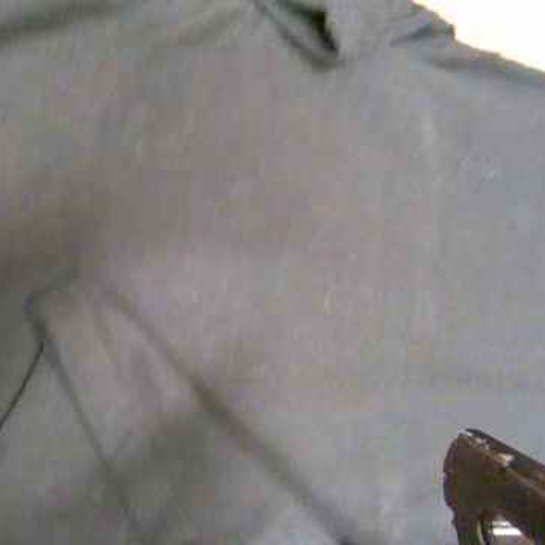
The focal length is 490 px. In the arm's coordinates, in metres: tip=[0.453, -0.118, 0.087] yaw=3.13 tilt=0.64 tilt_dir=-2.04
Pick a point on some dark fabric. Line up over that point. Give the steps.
Dark fabric: at (311, 239)
Where the gripper would land: (133, 387)
Gap right in the picture ≈ 0.075 m
Gap up in the picture ≈ 0.062 m
Picture right, in the arm's axes = (cos(yaw), sin(yaw)) = (cos(3.13), sin(3.13)) = (-1.000, 0.012)
Picture up, in the arm's axes = (-sin(yaw), cos(yaw)) = (-0.012, -1.000)
Move = gap right * picture right + gap up * picture up = 0.075 * (-1.000, 0.012) + 0.062 * (-0.012, -1.000) = (-0.076, -0.061) m
Goal = tip + move = (0.453, -0.118) + (-0.076, -0.061) = (0.377, -0.179) m
Length of the move = sqrt((-0.076)^2 + (-0.061)^2) = 0.097 m
Lined up to begin with (within 0.02 m)? 0.097 >= 0.02, so no
